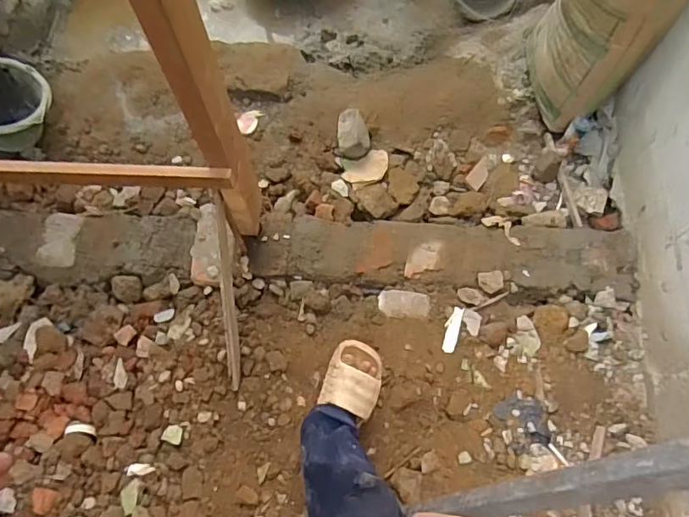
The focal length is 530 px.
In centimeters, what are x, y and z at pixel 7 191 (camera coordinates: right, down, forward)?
(-96.0, -19.2, 157.0)

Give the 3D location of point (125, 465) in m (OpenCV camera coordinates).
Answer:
(-0.502, 0.476, 1.249)

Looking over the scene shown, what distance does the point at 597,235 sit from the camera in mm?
1442

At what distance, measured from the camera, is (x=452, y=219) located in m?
1.534

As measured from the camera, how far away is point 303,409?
1.297 m

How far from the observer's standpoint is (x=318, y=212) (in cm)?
154.3

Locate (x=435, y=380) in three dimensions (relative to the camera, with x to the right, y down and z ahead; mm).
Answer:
(227, 306, 1317)

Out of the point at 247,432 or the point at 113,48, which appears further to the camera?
the point at 113,48

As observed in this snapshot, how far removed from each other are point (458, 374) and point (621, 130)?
2.824 feet

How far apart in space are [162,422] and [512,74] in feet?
4.665

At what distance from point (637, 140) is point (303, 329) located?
3.422 ft

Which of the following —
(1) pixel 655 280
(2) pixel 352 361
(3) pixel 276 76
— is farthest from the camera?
(3) pixel 276 76

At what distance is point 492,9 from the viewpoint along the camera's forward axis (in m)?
1.913

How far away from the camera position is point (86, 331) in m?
1.402

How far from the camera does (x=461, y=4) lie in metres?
1.889

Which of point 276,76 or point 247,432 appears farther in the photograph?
point 276,76

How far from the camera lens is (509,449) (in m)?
1.245

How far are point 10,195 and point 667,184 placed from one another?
5.800ft

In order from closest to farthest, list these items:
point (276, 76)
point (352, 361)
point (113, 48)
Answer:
point (352, 361)
point (276, 76)
point (113, 48)

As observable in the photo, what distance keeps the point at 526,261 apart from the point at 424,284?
0.288 meters

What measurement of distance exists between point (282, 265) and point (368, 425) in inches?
18.57

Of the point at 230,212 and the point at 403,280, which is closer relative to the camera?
the point at 230,212

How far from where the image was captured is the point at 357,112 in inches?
63.84
